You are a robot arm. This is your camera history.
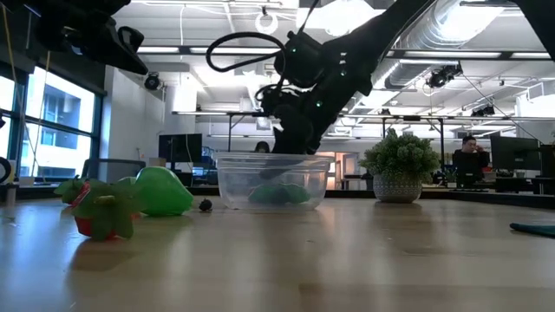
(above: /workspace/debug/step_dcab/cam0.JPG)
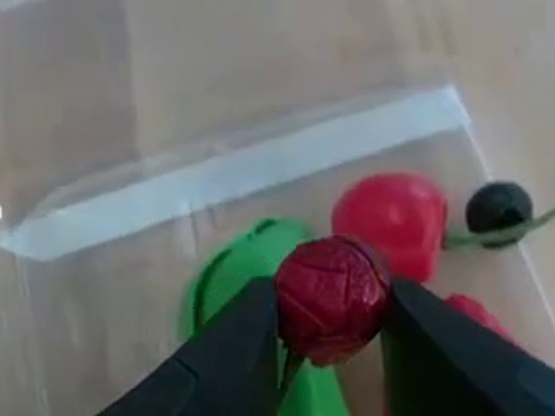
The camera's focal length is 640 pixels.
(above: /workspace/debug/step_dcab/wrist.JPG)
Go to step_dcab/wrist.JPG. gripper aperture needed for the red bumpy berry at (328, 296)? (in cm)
1.7 cm
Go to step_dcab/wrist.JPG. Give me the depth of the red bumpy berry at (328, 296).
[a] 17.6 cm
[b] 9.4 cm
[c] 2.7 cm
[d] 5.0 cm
[b] 9.4 cm
